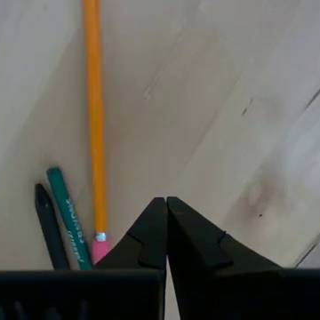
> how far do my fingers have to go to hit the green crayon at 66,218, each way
53 mm left, 35 mm down, 54 mm forward
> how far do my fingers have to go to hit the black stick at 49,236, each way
63 mm left, 44 mm down, 50 mm forward
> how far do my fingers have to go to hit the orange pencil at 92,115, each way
35 mm left, 25 mm up, 63 mm forward
